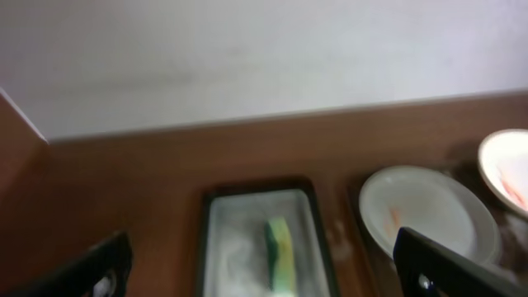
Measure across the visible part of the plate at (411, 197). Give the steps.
True size ≈ 19.8 cm
Edge pixels: (360, 209), (491, 217)
Size in pixels = √((491 - 360)² + (217 - 209)²) = 131 px
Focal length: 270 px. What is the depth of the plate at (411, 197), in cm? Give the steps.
Distance = focal length × true size / size in pixels = 270 × 19.8 / 131 = 40.8 cm
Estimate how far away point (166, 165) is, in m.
0.561
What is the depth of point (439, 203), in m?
0.439
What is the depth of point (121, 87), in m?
0.568
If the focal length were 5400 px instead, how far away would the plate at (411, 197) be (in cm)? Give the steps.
Distance = focal length × true size / size in pixels = 5400 × 19.8 / 131 = 816.2 cm
